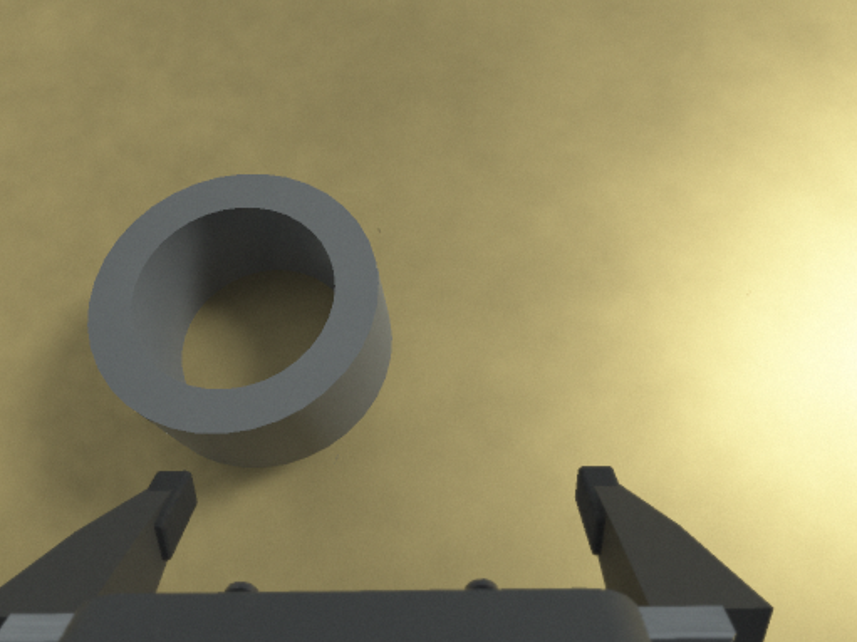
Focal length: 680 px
<question>Must the end effector translate rightward to align with the roll of tape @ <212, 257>?</question>
<answer>no</answer>
<question>how to center the jaws on point <99, 235>? left or right, up or down, how much
Give it in cm. A rough figure will do.</question>
<answer>left 15; up 0</answer>
<question>distance camera the roll of tape
Give it in cm. A rough figure will do. Just the number.</question>
<answer>29</answer>
<question>From the fingertips, how far forward (along the gripper axis) is point <99, 235>? Give it in cm. A rough figure will do. Just the number.</question>
<answer>19</answer>
